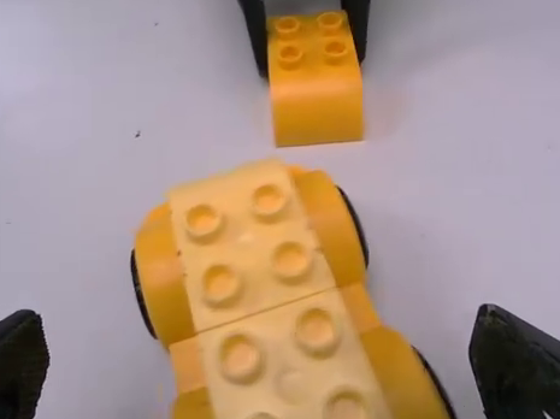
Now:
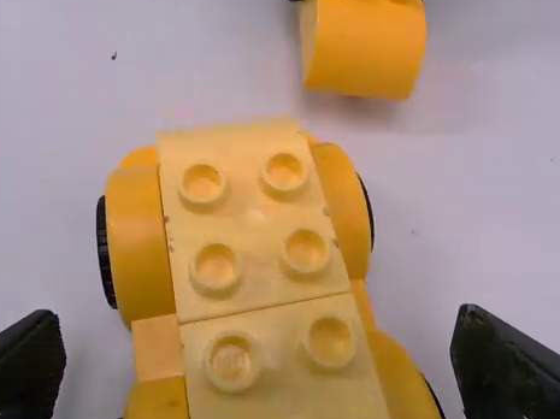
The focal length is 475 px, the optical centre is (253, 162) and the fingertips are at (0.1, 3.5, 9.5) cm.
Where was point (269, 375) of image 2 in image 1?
[271, 364]
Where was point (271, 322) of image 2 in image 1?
[268, 320]
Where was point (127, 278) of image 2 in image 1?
[159, 310]
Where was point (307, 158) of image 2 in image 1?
[287, 185]
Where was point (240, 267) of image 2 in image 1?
[239, 281]
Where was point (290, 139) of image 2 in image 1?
[271, 172]
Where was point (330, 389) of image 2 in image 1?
[323, 369]
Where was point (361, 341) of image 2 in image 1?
[344, 323]
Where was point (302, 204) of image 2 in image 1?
[285, 222]
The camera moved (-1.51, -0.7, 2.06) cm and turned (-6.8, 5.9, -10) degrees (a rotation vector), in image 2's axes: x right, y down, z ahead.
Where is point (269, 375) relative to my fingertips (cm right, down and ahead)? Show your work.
Same point in image 1: (271, 364)
Lens distortion: small
With the camera's turn undone = (271, 364) rotated by (6.8, -5.9, 10) degrees = (193, 297)
Parallax in y = 297 − 375 = -78 px
Pixels from centre = 297 − 162 = 135 px
Depth = (focal length × move down − pixels from centre × move ahead) / parallax = (475 × (-0.7) − 135 × 2.06) / (-78) = (-332.5 − 278.1) / (-78) = -610.6 / (-78) = 7.8 cm
Right of the camera = (x − centre x) × depth / focal length = (269 − 253) × 7.8 / 475 = 0.3 cm
Down from the camera = (y − centre y) × depth / focal length = (375 − 162) × 7.8 / 475 = 3.5 cm
From the fingertips = (right, down, depth) − fingertips = (0.3, 3.5, 7.8) − (0.1, 3.5, 9.5) = (0.2, 0.0, -1.7) cm
Between the fingers? yes
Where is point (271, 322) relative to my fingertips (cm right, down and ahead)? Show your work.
Same point in image 1: (268, 320)
Lens distortion: small
With the camera's turn undone = (268, 320) rotated by (6.8, -5.9, 10) degrees = (197, 256)
Parallax in x = 197 − 271 = -74 px
Pixels from centre = 197 − 253 = -56 px
Depth = (focal length × move right − pixels from centre × move ahead) / parallax = (475 × (-1.51) − (-56) × 2.06) / (-74) = (-717.25 − (-115.36)) / (-74) = -601.89 / (-74) = 8.1 cm
Right of the camera = (x − centre x) × depth / focal length = (271 − 253) × 8.1 / 475 = 0.3 cm
Down from the camera = (y − centre y) × depth / focal length = (322 − 162) × 8.1 / 475 = 2.7 cm
From the fingertips = (right, down, depth) − fingertips = (0.3, 2.7, 8.1) − (0.1, 3.5, 9.5) = (0.2, -0.8, -1.4) cm
Between the fingers? maybe
